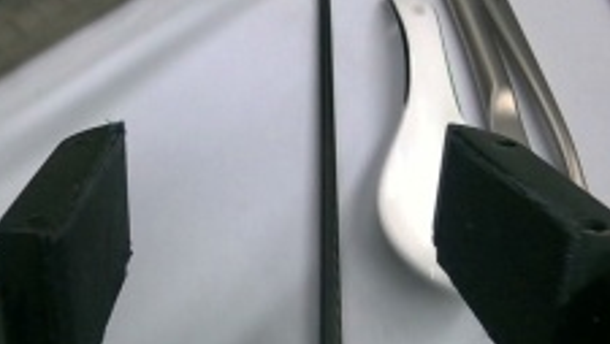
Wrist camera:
The picture puts the spot at pixel column 489, row 9 at a depth of 9.4 in.
The picture puts the spot at pixel column 530, row 334 at a depth of 3.2 in.
The picture puts the spot at pixel column 318, row 109 at a depth of 7.7 in.
The picture puts the spot at pixel column 416, row 9 at a depth of 8.6 in.
The picture puts the spot at pixel column 497, row 85 at a depth of 8.3 in.
The picture puts the spot at pixel column 351, row 109 at a depth of 7.8 in.
